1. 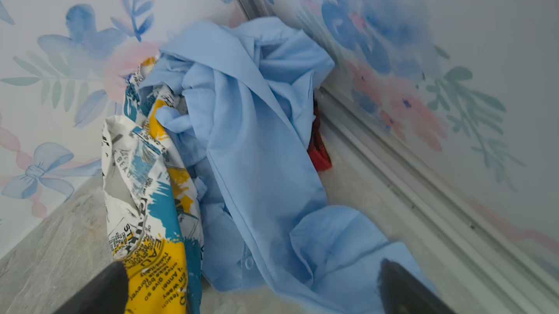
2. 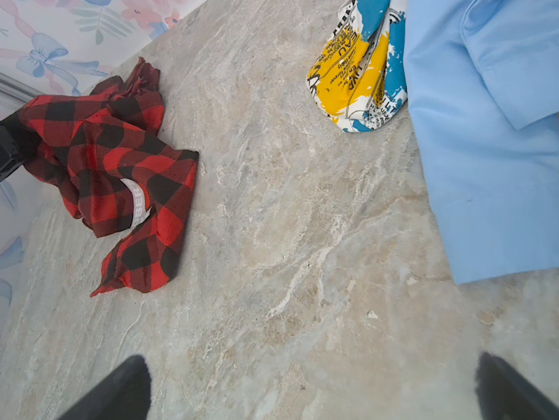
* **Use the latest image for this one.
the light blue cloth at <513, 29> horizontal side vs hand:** right
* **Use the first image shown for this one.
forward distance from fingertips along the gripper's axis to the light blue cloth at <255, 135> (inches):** 7.5
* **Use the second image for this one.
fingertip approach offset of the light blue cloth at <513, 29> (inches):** 8.7
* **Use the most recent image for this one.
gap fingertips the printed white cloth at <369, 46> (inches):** 11.6
